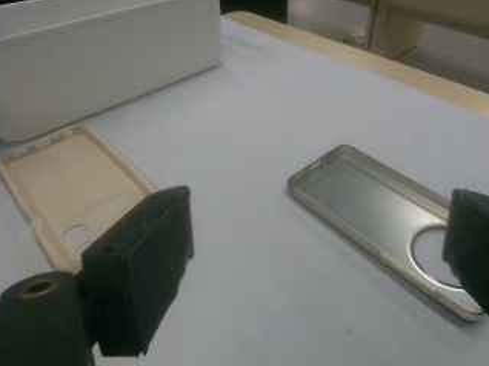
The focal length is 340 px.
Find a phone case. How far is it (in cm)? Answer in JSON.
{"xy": [365, 200], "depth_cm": 27.5}
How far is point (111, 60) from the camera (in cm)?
33.8
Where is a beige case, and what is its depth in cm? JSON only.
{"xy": [76, 185], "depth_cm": 28.3}
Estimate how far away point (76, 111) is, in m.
0.339
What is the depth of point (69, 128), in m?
0.333
